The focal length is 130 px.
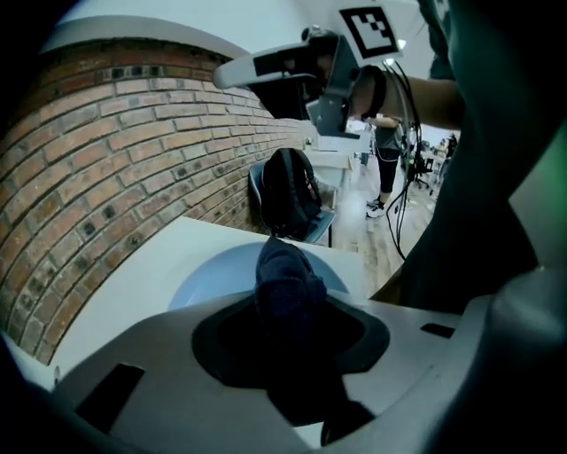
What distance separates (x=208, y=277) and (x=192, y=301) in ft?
0.17

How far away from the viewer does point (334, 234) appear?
1.43m

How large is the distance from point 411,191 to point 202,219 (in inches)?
140.90

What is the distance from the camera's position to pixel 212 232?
326 mm

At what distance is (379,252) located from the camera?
1.18m

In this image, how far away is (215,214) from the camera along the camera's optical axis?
0.59 m

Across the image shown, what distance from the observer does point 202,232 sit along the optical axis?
0.33 meters

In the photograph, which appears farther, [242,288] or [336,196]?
[336,196]

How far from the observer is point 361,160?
3857mm

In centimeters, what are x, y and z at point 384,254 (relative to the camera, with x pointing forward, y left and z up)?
(114.3, -94.1, -26.5)

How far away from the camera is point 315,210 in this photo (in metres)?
0.92

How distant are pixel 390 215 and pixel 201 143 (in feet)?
7.11

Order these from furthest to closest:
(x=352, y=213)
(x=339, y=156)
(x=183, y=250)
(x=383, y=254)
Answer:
(x=352, y=213) → (x=339, y=156) → (x=383, y=254) → (x=183, y=250)

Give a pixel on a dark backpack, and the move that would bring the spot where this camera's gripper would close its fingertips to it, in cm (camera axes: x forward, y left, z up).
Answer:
(287,190), offset (60.4, 1.6, 25.9)

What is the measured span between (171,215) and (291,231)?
0.59 metres

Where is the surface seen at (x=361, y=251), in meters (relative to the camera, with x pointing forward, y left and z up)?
(1.209, -0.712, -0.229)

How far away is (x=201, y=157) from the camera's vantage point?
0.46 meters

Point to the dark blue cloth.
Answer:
(285,277)

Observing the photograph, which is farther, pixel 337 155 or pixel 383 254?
pixel 337 155

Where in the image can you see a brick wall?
(106, 177)
